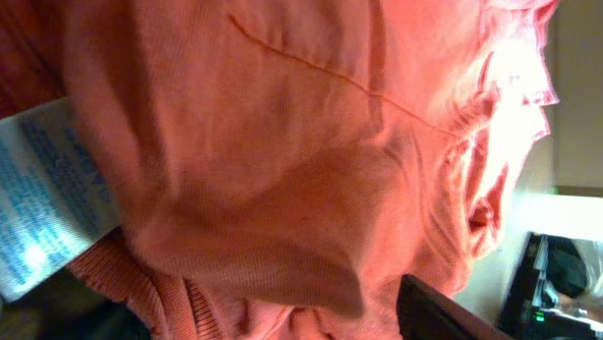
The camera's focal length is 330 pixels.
Measured against the claw, the red cloth @ (310, 125) lies right.
Measured against the claw, the white care label @ (35, 208) lies left.
In the pointing direction, the distance still to close between the jaws and the red cloth @ (310, 125) is 38 mm.
The white care label @ (35, 208) appears at a camera distance of 72 mm.
